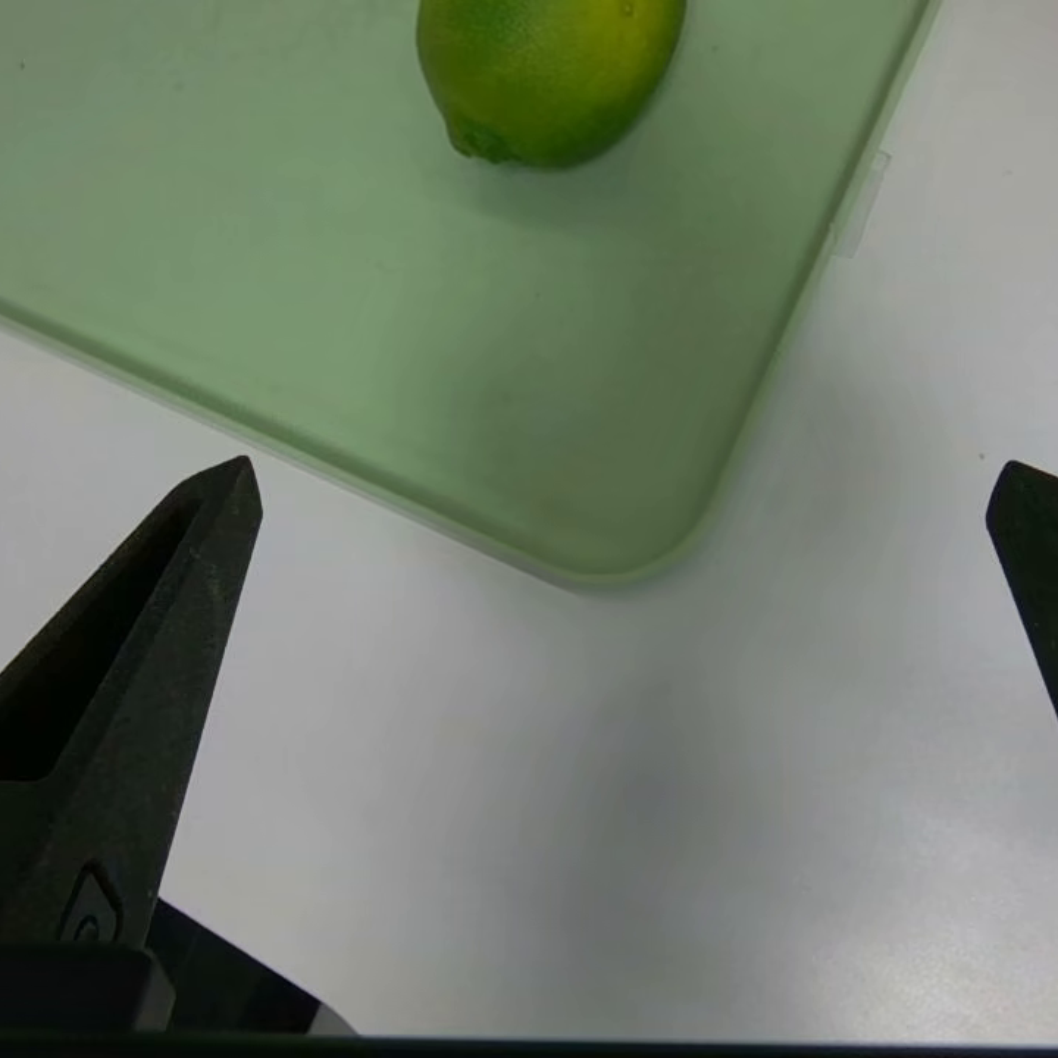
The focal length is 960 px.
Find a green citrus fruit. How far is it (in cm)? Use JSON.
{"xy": [547, 68], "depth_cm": 22.7}
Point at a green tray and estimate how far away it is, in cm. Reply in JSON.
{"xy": [160, 174], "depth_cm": 31.4}
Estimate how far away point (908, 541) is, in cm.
24.7
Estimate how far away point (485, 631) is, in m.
0.273
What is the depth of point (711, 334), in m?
0.264
